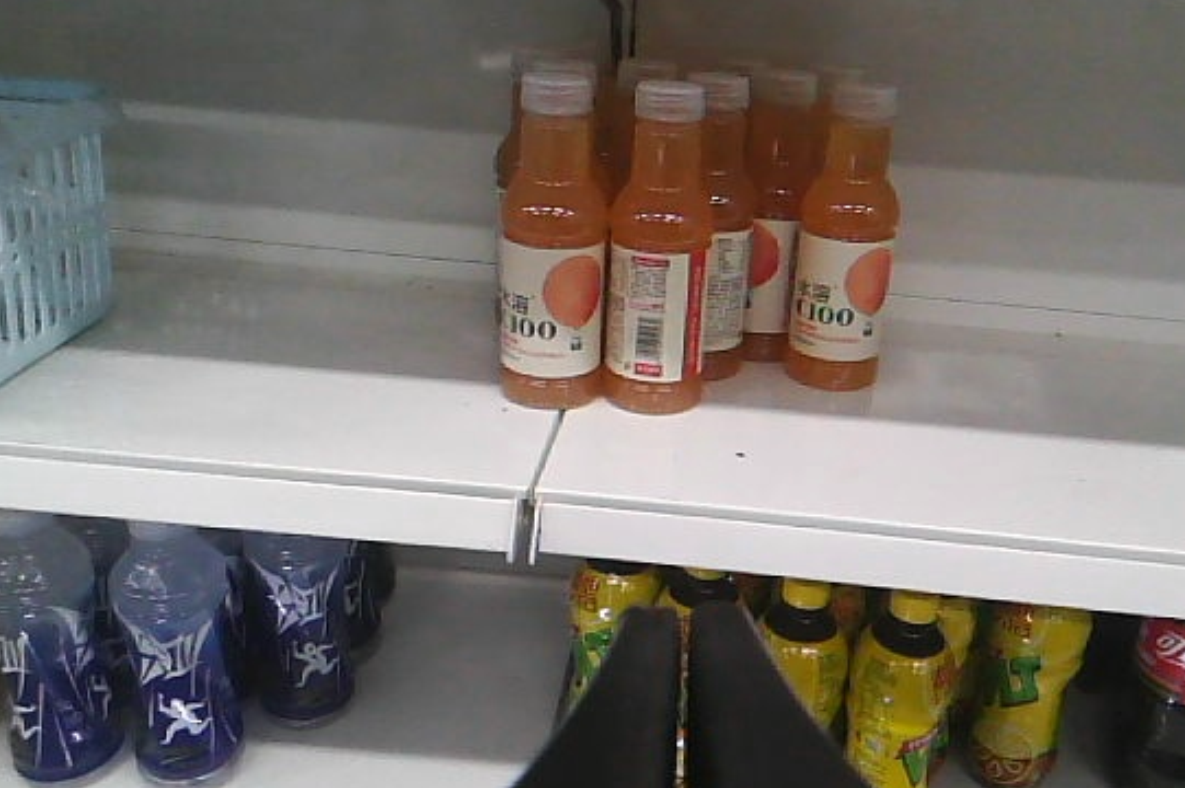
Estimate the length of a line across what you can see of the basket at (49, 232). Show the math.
Real size: about 18.5 cm
Edges: (49, 82), (49, 351)
Apparent size = 351 - 82 = 269 px
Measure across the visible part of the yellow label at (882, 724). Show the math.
Real size: about 5.7 cm
Edges: (849, 718), (937, 736)
Apparent size = sqrt((937 - 849)^2 + (736 - 718)^2) = 90 px
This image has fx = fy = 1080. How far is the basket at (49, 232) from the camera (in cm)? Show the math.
Distance from the camera = focal length * real size / apparent size = 1080 * 18.5 / 269 = 74.3 cm
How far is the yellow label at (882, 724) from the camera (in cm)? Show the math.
Distance from the camera = focal length * real size / apparent size = 1080 * 5.7 / 90 = 68.4 cm
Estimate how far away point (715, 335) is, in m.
0.714
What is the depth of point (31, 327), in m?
0.668
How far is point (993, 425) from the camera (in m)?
0.706
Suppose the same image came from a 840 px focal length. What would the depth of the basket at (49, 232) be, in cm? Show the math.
Distance from the camera = focal length * real size / apparent size = 840 * 18.5 / 269 = 57.8 cm
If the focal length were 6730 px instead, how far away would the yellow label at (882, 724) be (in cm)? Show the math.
Distance from the camera = focal length * real size / apparent size = 6730 * 5.7 / 90 = 426.2 cm
